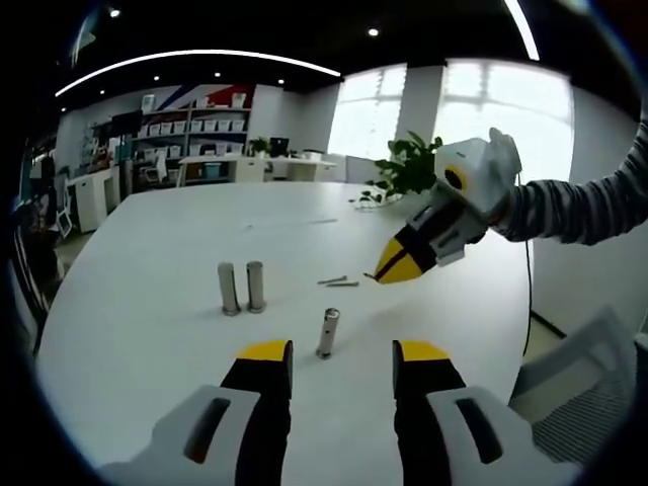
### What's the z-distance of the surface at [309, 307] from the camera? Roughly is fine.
approx. 28 cm

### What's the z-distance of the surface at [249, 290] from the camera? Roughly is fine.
approx. 24 cm

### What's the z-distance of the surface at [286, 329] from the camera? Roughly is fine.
approx. 24 cm

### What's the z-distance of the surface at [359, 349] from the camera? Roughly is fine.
approx. 23 cm

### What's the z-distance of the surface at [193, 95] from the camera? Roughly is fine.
approx. 325 cm

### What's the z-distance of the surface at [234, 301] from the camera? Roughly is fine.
approx. 23 cm

